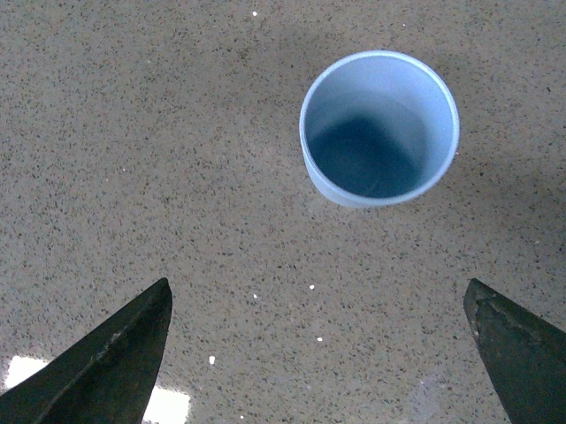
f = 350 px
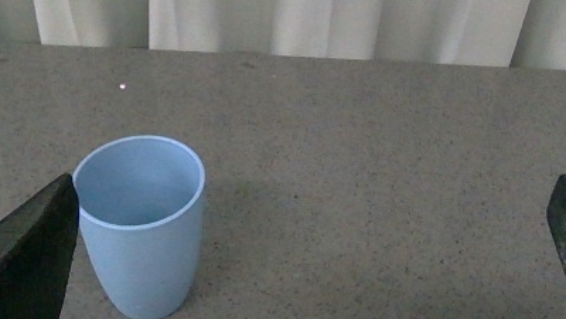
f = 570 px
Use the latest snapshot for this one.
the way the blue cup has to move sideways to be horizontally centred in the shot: right.
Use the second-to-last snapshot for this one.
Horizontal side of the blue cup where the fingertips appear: left
